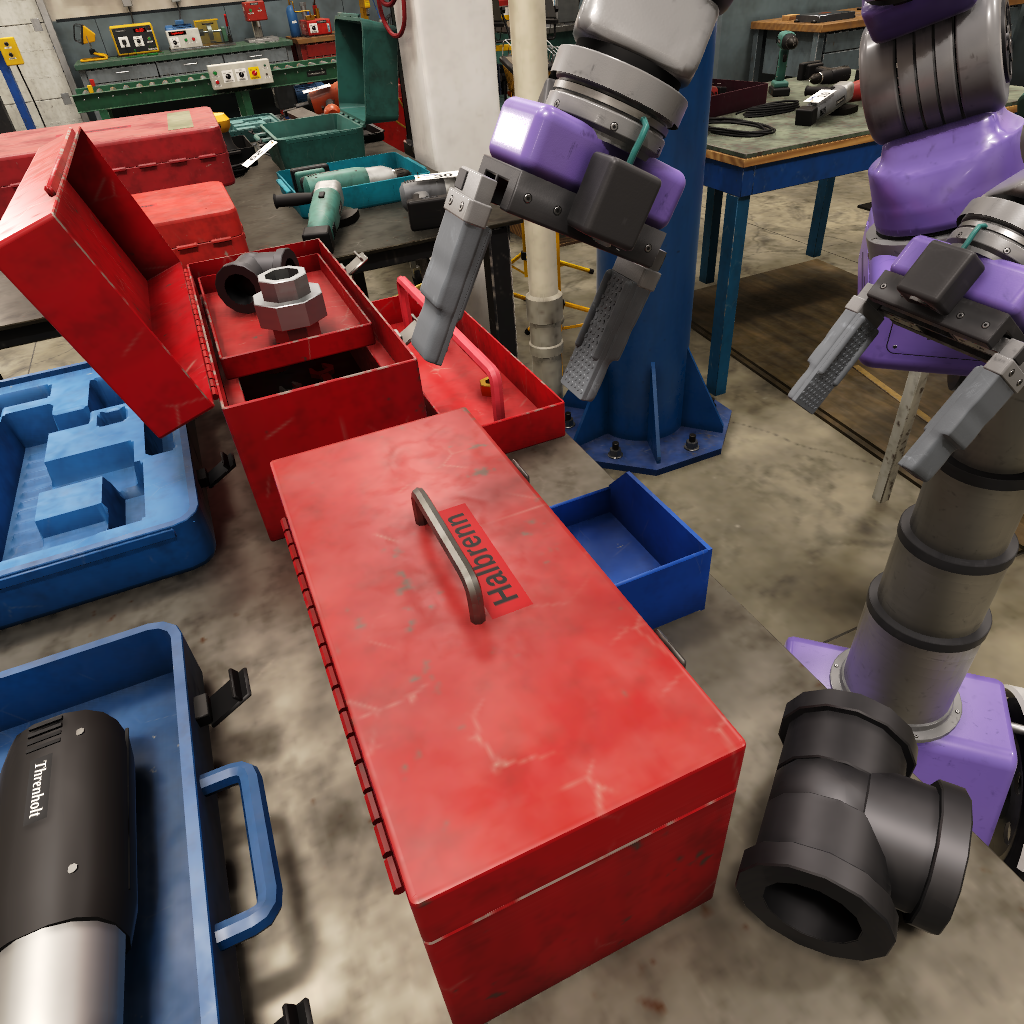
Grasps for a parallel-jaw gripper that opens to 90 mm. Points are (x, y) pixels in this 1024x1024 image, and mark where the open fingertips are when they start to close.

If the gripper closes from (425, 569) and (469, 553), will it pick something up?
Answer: Yes

